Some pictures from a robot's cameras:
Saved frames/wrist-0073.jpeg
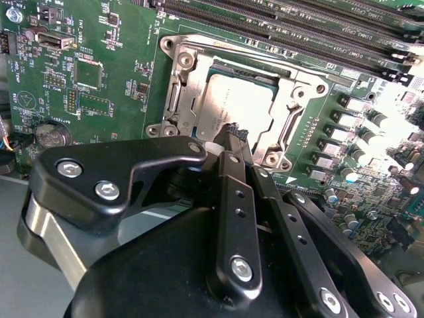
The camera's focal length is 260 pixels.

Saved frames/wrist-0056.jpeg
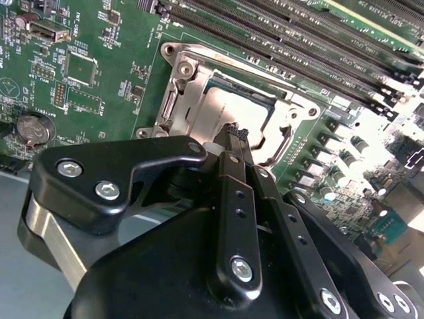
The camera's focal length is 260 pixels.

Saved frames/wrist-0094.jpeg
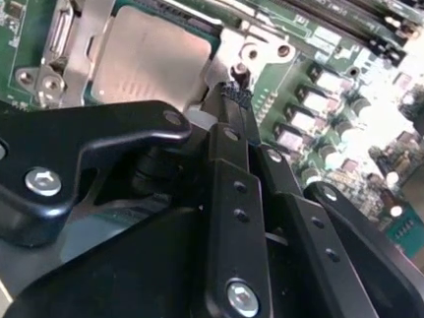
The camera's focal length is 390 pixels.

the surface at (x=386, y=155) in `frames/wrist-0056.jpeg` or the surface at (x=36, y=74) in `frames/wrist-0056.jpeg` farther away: The surface at (x=386, y=155) in `frames/wrist-0056.jpeg`.
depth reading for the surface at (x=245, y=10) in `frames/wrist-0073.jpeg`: 140 millimetres.
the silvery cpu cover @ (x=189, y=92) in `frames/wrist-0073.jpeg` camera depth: 159 millimetres.
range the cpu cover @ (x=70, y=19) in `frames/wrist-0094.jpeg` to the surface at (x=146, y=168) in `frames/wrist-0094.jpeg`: 79 millimetres.
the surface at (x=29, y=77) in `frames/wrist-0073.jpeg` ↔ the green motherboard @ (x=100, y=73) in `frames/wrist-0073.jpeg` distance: 48 millimetres.
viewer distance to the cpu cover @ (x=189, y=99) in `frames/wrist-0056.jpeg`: 156 millimetres.
